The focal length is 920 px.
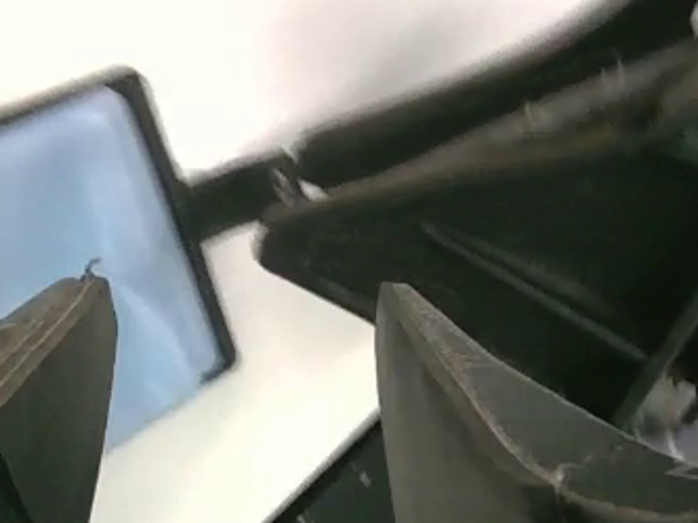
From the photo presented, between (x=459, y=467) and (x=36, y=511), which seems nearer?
(x=459, y=467)

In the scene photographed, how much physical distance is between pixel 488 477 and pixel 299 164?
0.574 feet

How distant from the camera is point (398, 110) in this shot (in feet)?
0.769

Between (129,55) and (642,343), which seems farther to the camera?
(129,55)

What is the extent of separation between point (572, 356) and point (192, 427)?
150mm

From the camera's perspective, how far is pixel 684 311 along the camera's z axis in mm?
174

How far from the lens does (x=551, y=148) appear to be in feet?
0.569

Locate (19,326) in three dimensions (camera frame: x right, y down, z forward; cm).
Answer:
(-4.2, 0.8, 11.3)

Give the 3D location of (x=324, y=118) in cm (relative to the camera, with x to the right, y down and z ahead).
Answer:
(-1.0, -5.3, 33.6)

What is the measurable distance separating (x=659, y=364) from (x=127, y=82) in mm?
174

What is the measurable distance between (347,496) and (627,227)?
0.202m

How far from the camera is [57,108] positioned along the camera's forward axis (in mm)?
255

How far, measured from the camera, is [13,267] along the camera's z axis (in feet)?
0.809

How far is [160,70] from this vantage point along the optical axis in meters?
0.284

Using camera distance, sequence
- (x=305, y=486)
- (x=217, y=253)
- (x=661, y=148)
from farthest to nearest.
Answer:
(x=305, y=486)
(x=217, y=253)
(x=661, y=148)

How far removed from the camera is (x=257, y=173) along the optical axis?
0.996 ft

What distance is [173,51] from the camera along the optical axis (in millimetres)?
287

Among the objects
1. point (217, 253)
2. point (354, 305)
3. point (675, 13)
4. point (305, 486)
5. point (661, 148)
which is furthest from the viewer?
point (305, 486)

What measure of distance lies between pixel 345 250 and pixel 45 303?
77 mm

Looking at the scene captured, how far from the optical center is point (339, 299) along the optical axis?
0.632 feet

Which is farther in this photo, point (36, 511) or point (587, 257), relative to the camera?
point (587, 257)

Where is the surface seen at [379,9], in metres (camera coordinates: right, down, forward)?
(0.011, -0.099, 0.354)

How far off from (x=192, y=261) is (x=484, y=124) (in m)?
0.107
